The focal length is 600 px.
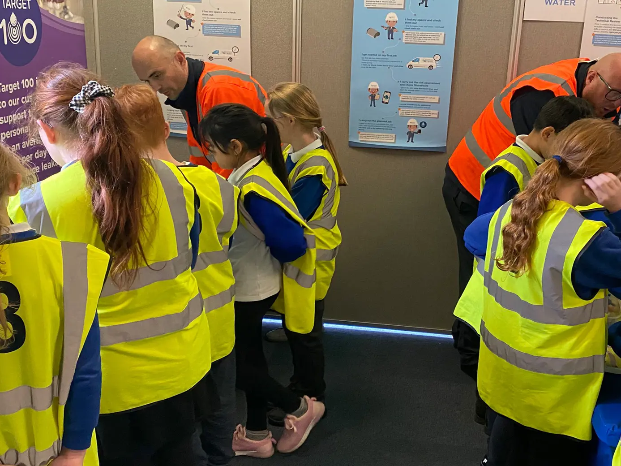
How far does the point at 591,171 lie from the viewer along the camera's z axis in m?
1.47

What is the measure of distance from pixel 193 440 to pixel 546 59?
2279 millimetres

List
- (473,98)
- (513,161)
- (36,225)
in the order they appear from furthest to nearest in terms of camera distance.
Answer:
(473,98) → (513,161) → (36,225)

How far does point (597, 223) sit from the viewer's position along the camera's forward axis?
1.39 meters

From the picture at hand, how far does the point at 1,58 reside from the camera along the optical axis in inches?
92.2

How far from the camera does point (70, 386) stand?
1.15m

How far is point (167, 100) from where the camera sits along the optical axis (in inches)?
109

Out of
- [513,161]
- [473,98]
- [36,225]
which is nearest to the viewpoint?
[36,225]

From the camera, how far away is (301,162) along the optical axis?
89.2 inches

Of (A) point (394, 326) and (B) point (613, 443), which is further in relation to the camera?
(A) point (394, 326)

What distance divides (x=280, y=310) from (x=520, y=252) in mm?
1041

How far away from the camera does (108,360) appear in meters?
1.38

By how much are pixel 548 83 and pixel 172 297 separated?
69.8 inches

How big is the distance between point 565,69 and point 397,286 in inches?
54.0

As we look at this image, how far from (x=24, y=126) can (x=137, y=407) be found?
1549 mm

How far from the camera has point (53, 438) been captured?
3.81ft

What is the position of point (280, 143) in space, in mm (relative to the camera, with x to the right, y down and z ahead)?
(-108, -333, 2218)

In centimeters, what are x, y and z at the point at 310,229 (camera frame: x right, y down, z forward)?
(0, -1, 214)

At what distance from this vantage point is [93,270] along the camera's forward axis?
1.15m

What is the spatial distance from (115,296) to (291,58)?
6.44 ft

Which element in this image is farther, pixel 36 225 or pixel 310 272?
pixel 310 272

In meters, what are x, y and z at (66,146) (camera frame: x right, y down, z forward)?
(-0.56, -0.20, 1.40)

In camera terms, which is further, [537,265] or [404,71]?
[404,71]
